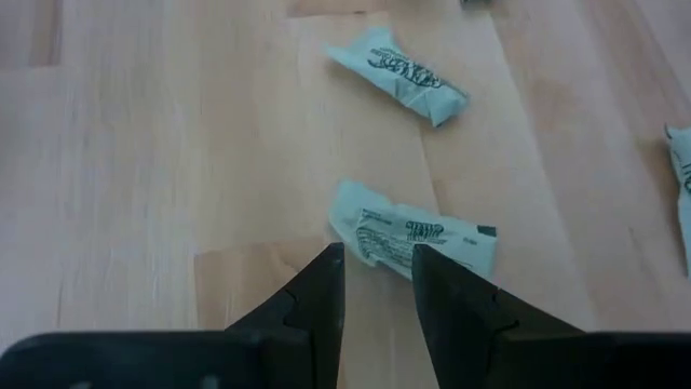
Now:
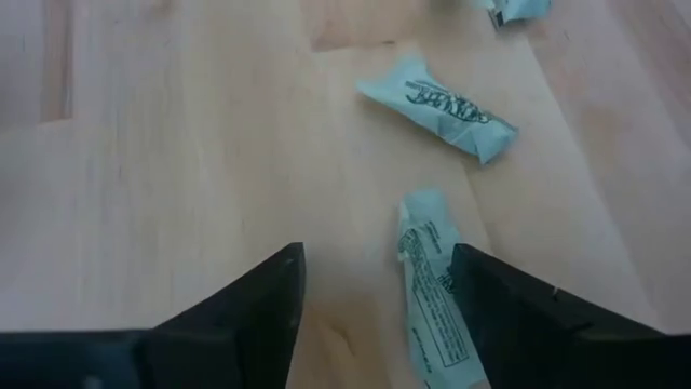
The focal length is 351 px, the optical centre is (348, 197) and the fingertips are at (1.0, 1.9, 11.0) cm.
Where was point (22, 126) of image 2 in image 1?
[15, 69]
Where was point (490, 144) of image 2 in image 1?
[442, 107]
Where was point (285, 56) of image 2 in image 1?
[262, 20]
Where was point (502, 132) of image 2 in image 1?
[453, 97]
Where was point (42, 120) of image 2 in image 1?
[31, 63]
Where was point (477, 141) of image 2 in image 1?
[430, 104]
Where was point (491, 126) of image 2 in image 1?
[443, 91]
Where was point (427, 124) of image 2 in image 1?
[385, 87]
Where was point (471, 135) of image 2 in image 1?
[424, 99]
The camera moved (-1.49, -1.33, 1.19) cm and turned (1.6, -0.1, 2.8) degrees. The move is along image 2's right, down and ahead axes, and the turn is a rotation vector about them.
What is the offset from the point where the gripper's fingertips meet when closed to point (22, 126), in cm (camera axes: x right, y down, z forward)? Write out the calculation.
Same point in image 1: (15, 69)
Lens distortion: small
Without the rotation = (15, 69) rotated by (-1.6, 0.1, -2.8) degrees = (14, 96)
Disparity in y = 96 - 126 = -30 px
Pixels from centre = 96 - 197 = -101 px
Depth = (focal length * move down - pixels from centre * move ahead) / disparity = (351 * (-1.33) - (-101) * 1.19) / (-30) = (-466.83 - (-120.19)) / (-30) = -346.64 / (-30) = 11.6 cm
Right of the camera = (x - centre x) * depth / focal length = (22 - 348) * 11.6 / 351 = -10.8 cm
Down from the camera = (y - centre y) * depth / focal length = (126 - 197) * 11.6 / 351 = -2.3 cm
From the fingertips = (right, down, depth) - fingertips = (-10.8, -2.3, 11.6) - (1.0, 1.9, 11.0) = (-11.8, -4.2, 0.6) cm
Would the fingertips close on that exact spot? no
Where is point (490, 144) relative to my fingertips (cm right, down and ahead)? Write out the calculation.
Same point in image 1: (442, 107)
Lens distortion: small
Without the rotation = (442, 107) rotated by (-1.6, 0.1, -2.8) degrees = (438, 113)
Disparity in x = 438 - 490 = -52 px
Pixels from centre = 438 - 348 = 90 px
Depth = (focal length * move right - pixels from centre * move ahead) / disparity = (351 * (-1.49) - 90 * 1.19) / (-52) = (-522.99 - 107.1) / (-52) = -630.09 / (-52) = 12.1 cm
Right of the camera = (x - centre x) * depth / focal length = (490 - 348) * 12.1 / 351 = 4.9 cm
Down from the camera = (y - centre y) * depth / focal length = (144 - 197) * 12.1 / 351 = -1.8 cm
From the fingertips = (right, down, depth) - fingertips = (4.9, -1.8, 12.1) - (1.0, 1.9, 11.0) = (3.9, -3.7, 1.1) cm
Would the fingertips close on that exact spot? no
